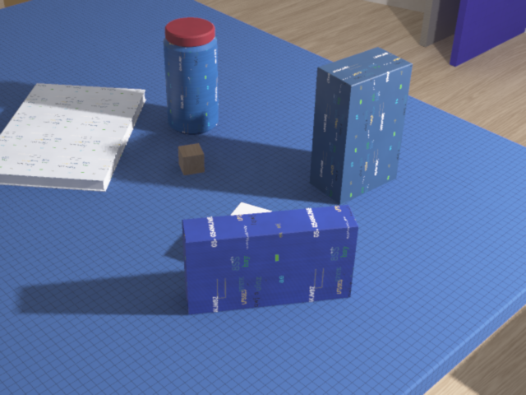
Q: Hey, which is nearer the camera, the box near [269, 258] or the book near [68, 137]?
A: box
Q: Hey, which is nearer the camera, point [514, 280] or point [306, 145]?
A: point [514, 280]
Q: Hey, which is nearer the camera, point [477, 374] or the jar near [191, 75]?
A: jar near [191, 75]
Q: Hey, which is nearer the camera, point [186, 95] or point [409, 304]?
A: point [409, 304]
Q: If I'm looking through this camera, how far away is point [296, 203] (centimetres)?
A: 93.8
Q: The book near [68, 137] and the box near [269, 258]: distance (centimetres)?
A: 40.1
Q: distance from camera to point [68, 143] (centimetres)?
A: 100.9
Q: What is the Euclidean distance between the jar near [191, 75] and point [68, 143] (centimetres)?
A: 18.3
